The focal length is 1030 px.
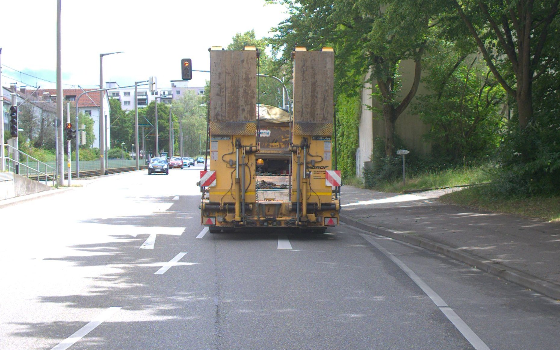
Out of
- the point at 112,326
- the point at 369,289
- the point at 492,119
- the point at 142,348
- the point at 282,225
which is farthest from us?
the point at 492,119

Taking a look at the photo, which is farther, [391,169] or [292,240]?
[391,169]

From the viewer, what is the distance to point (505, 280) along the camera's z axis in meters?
13.2

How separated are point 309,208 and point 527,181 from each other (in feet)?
32.2

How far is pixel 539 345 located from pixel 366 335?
1492 mm

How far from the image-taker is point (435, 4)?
2665 cm

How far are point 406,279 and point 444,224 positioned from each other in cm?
814

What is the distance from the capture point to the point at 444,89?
40714 millimetres

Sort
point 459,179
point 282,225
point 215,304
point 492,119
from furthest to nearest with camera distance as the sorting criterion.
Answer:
point 492,119, point 459,179, point 282,225, point 215,304

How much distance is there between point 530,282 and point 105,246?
8.13m

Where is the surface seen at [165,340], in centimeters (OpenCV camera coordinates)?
(-97, 140, 876)

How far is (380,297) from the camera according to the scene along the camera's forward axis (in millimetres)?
11658

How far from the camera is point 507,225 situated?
20369mm

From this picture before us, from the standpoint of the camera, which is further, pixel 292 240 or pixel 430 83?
pixel 430 83

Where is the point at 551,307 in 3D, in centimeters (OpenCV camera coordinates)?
(287, 139, 1093)

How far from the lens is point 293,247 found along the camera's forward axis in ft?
58.4

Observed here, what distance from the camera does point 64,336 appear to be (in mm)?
8974

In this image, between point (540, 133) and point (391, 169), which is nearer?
point (540, 133)

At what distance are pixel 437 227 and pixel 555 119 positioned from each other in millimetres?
7328

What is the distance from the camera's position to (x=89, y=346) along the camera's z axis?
8482 mm

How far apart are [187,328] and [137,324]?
0.51 meters

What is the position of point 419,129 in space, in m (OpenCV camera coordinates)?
(5.61, -1.81, 41.60)

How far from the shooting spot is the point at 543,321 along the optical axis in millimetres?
9954
